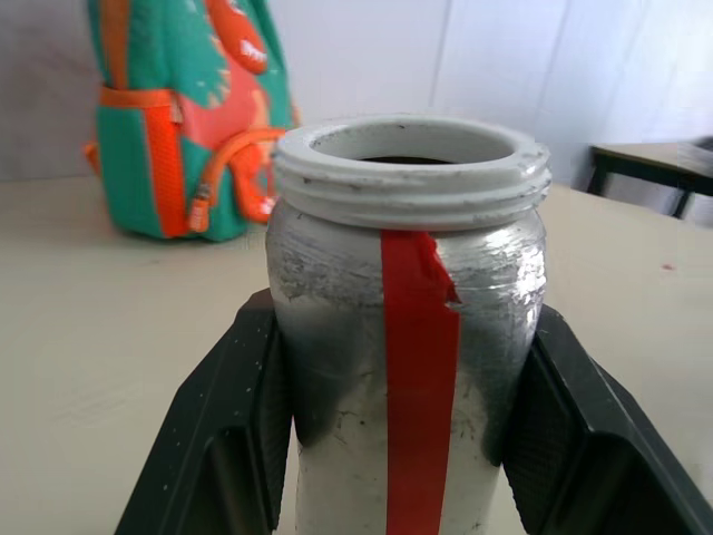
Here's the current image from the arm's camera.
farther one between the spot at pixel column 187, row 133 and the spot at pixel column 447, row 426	The spot at pixel column 187, row 133
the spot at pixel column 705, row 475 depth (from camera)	18.4 centimeters
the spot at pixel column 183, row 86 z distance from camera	30.9 centimeters
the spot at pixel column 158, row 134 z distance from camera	29.8 centimeters
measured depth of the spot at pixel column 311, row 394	7.2 centimeters
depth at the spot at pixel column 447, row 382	6.4 centimeters
